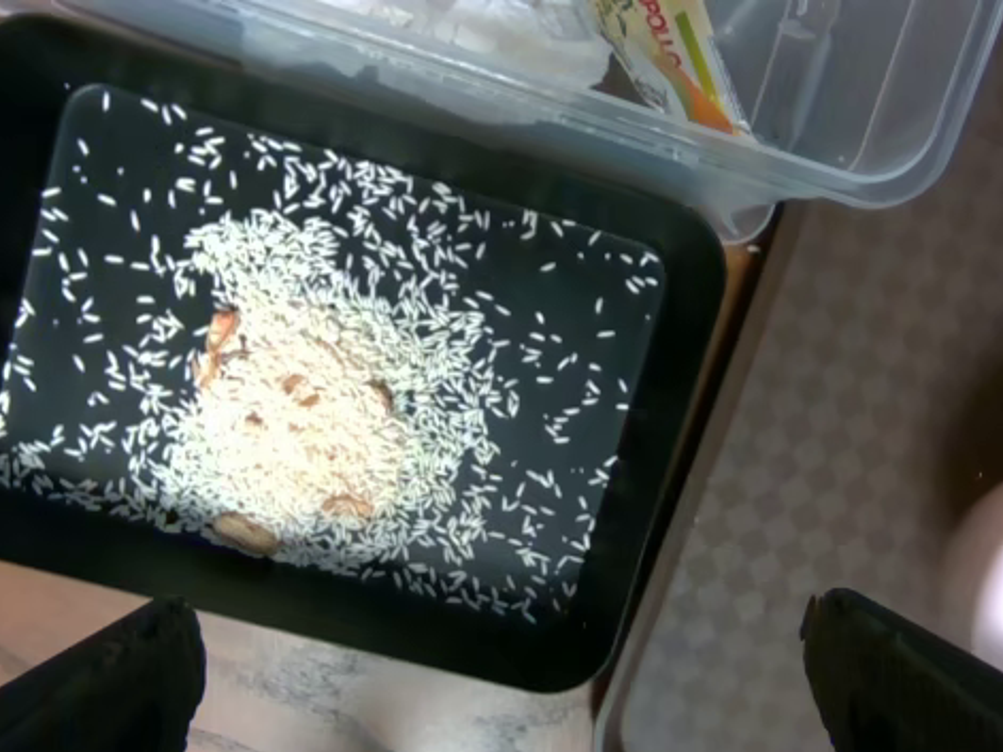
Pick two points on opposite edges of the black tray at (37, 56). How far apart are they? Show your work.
Physical size ≈ 19.7 cm
Opposite edges: (237, 617), (365, 109)
Size in the image = √((365 − 237)² + (617 − 109)²) = 524 px
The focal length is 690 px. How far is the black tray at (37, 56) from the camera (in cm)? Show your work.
Depth = focal length × physical size / size in the image = 690 × 19.7 / 524 = 25.9 cm
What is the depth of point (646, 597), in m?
0.30
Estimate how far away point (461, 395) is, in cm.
28.6
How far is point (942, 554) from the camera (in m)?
0.30
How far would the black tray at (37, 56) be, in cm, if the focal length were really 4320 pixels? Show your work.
Depth = focal length × physical size / size in the image = 4320 × 19.7 / 524 = 162.4 cm
